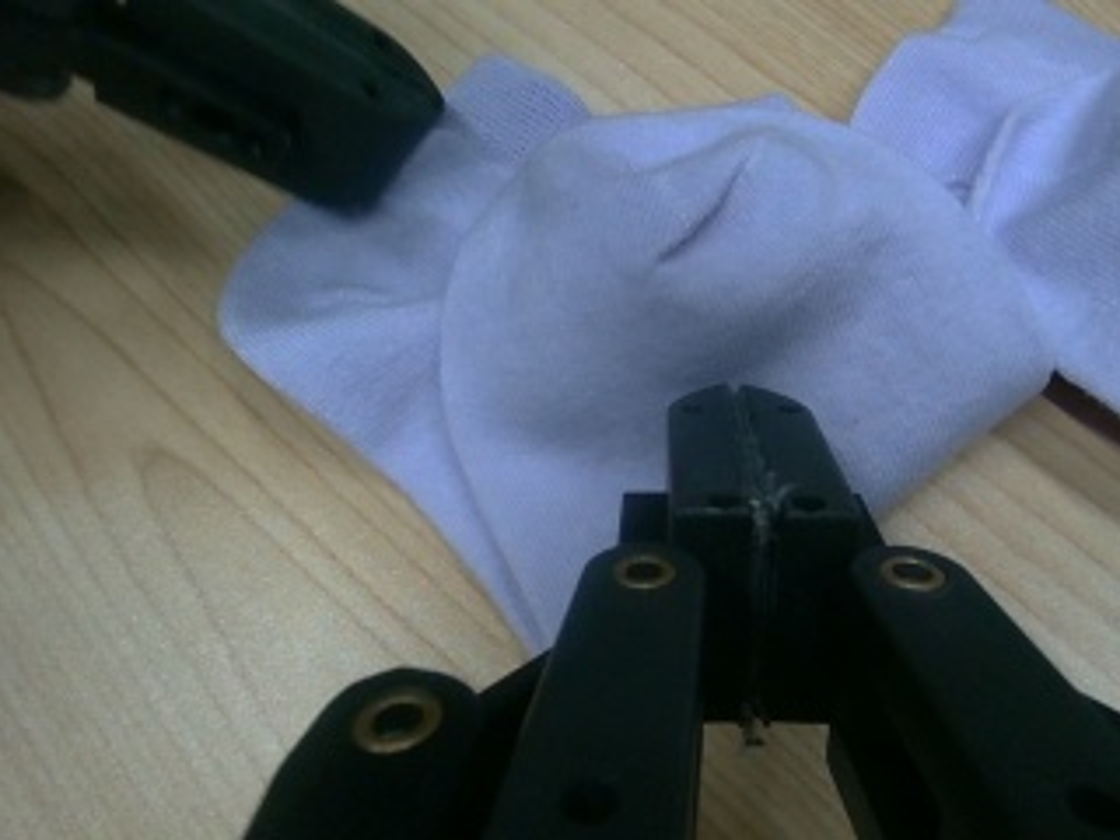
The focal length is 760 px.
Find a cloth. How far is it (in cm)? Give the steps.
Location: (603, 264)
Opposite edges: (410, 495), (870, 141)
Size in pixels = √((870 - 410)² + (495 - 141)²) = 580 px
Physical size ≈ 8.0 cm
Distance from the camera = focal length · physical size / size in pixels = 760 · 8.0 / 580 = 10.5 cm
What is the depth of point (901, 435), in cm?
10.8
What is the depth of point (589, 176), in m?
0.10
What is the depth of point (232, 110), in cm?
10.0
